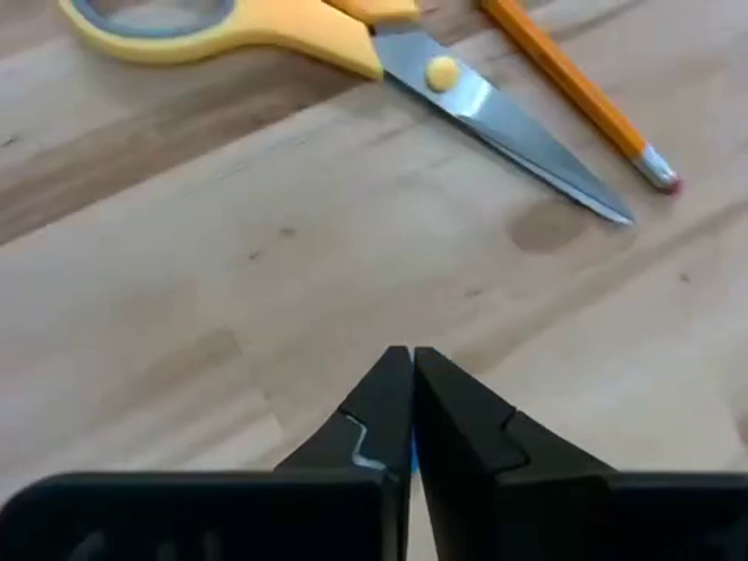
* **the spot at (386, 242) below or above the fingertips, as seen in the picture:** Above
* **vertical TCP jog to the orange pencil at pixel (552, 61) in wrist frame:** Up: 7 centimetres
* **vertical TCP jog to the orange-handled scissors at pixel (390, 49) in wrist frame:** Up: 7 centimetres
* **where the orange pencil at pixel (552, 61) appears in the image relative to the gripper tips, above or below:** Above
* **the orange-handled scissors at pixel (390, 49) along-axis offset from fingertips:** 7 centimetres
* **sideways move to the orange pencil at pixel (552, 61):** Right: 5 centimetres
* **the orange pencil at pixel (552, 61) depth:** 16 centimetres
